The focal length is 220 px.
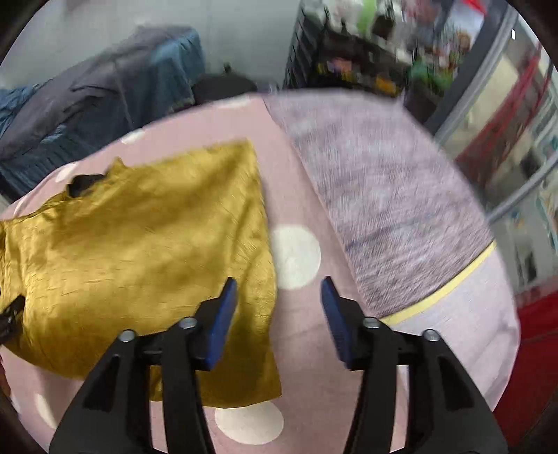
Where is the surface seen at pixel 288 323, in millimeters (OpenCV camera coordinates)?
(10, 98, 205)

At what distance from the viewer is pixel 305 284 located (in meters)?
0.222

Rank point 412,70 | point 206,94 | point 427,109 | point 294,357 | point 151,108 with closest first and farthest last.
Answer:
point 294,357 < point 412,70 < point 151,108 < point 206,94 < point 427,109

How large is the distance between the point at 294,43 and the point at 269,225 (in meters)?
1.042

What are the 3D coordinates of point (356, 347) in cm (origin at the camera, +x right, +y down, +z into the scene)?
(2.8, 4.4, 6.6)

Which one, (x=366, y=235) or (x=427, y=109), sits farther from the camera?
(x=427, y=109)

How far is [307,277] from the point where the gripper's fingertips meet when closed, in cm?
10.1

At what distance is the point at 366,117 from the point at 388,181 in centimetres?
14.3

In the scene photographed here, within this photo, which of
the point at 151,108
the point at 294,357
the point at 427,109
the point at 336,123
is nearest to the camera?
the point at 294,357

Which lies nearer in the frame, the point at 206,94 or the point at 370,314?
the point at 370,314

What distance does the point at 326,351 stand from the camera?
0.191 meters

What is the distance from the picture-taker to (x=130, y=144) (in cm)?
31.9

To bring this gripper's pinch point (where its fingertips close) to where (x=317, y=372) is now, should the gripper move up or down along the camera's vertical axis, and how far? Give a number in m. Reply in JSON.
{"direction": "down", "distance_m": 0.111}

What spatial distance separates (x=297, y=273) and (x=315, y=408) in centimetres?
15.4

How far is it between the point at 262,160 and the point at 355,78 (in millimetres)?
522

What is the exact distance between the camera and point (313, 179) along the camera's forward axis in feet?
0.859

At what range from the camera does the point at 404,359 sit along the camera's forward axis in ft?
0.202

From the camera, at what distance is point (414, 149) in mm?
278

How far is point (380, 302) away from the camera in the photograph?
0.199m

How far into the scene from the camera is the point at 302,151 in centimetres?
28.1

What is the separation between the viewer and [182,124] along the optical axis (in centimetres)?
33.4

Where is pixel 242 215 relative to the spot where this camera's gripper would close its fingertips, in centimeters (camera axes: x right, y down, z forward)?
(-3.4, -4.7, 6.9)

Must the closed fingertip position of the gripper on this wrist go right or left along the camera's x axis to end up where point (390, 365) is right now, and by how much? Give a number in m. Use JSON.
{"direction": "right", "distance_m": 0.035}

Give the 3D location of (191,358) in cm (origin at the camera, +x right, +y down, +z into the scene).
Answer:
(-3.0, 4.5, 5.9)

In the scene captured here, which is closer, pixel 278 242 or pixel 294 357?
pixel 294 357

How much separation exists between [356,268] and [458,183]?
0.253 m

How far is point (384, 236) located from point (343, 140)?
144 millimetres
